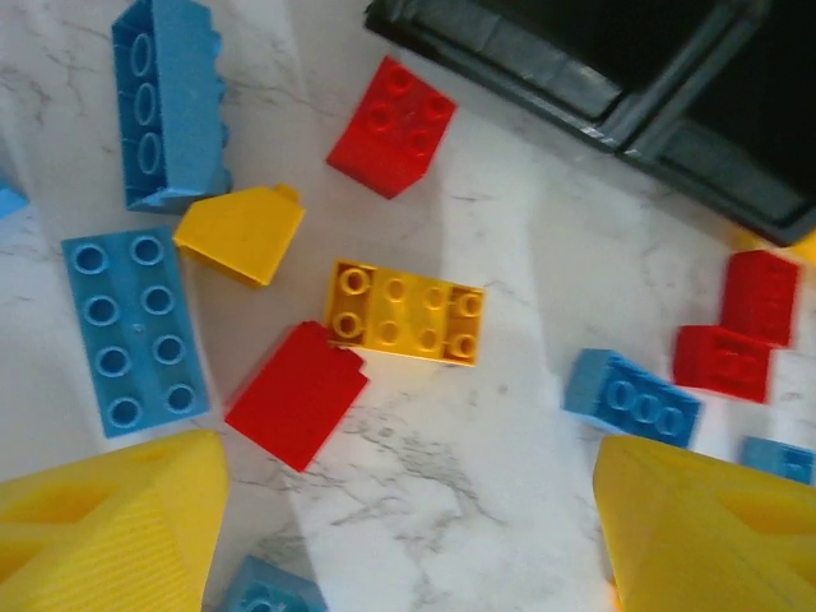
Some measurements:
Check the length of the blue brick at pixel (123, 328). Report lengths in metres. Return JSON.
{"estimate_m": 0.062}
Out of the flat yellow brick at pixel (404, 313) and the blue brick at pixel (123, 328), which one is the farther away? Return JSON.
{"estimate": "flat yellow brick"}
The flat yellow brick at pixel (404, 313) width? Report lengths in metres. Return JSON.
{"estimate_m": 0.031}
Guess how far the red brick at pixel (297, 393) is from the lens. Report lengths in metres. Return JSON.
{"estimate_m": 0.163}
